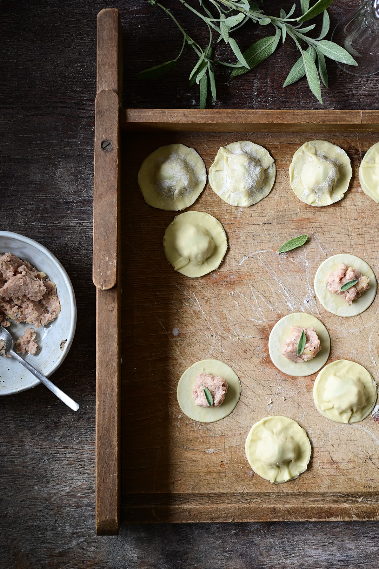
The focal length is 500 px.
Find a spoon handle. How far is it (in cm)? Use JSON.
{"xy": [46, 382], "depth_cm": 52.8}
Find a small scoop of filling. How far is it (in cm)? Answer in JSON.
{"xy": [345, 278], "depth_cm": 55.5}
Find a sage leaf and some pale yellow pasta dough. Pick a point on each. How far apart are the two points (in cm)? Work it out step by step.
Sage leaf: pixel (312, 75), depth ≈ 54.1 cm
Pale yellow pasta dough: pixel (172, 177), depth ≈ 55.7 cm
Offset in the image plane ≈ 18.6 cm
Depth offset = 55.7 - 54.1 = 1.6 cm
Straight-line distance = √(offset in the image plane² + depth offset²) = √(18.6² + 1.6²) = 18.7 cm
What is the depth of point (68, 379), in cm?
57.1
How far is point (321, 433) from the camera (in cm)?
55.6
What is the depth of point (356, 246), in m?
0.576
